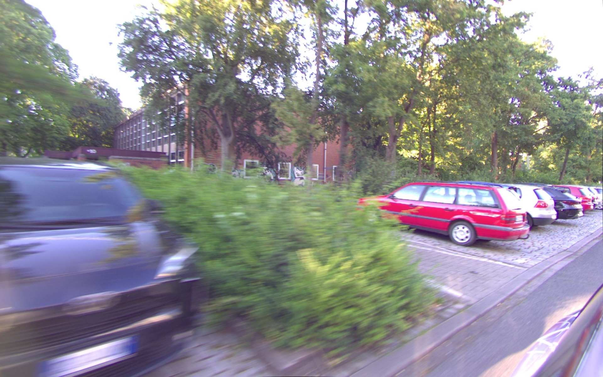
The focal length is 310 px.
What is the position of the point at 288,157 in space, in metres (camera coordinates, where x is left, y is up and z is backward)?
(0.75, 2.10, -25.15)

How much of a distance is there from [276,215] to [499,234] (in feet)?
18.4

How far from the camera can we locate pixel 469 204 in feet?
24.0

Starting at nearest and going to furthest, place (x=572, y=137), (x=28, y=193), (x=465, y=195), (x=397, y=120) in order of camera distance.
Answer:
(x=28, y=193), (x=465, y=195), (x=397, y=120), (x=572, y=137)

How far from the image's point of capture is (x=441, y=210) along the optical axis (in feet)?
25.6

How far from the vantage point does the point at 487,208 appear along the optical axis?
7066 mm

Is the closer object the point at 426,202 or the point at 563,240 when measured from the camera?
the point at 426,202

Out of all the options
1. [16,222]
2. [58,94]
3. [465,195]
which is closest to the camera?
[16,222]

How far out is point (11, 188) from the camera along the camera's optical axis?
3112mm

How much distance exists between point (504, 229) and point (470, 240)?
0.75 meters

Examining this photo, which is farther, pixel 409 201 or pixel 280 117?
pixel 280 117

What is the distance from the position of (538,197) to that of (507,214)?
4783 millimetres

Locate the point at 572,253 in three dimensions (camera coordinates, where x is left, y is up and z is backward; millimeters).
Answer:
(-6366, -1524, -7223)

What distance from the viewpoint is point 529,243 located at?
26.4 ft

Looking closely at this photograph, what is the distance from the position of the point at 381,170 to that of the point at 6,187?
1193cm

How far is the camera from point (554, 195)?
1067 cm

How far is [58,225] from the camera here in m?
2.32

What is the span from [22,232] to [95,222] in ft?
1.50

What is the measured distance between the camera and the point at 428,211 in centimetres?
805

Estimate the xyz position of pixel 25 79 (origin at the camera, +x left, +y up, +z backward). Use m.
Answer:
(4.32, 1.61, -4.95)

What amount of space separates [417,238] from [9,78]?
8.51 metres

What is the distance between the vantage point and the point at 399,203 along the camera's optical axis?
8.68m

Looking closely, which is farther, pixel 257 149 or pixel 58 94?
pixel 257 149
